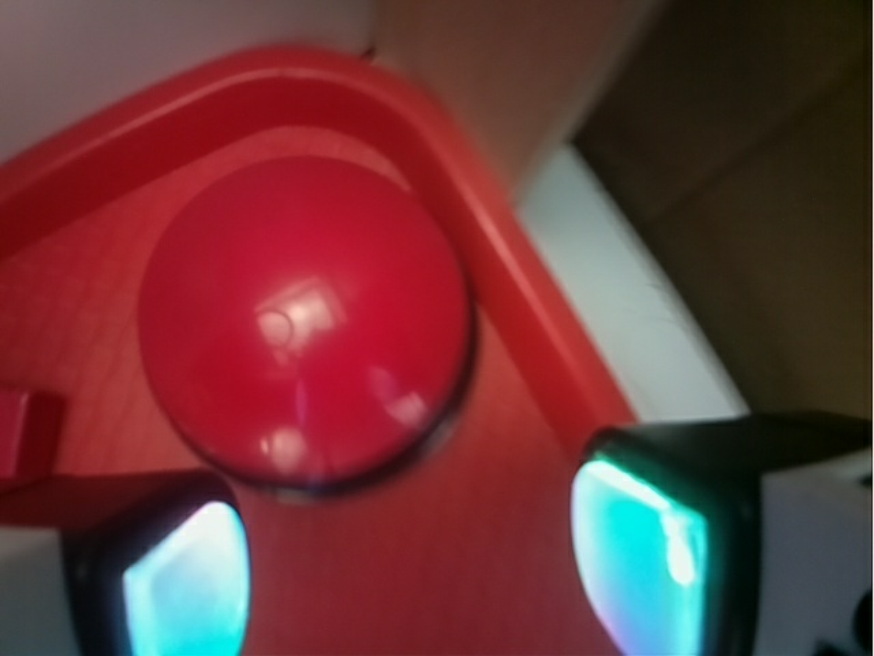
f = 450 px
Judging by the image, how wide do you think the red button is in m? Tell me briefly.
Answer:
In reality, the red button is 0.071 m wide.
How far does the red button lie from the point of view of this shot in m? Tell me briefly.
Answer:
The camera sees the red button at a depth of 0.092 m.
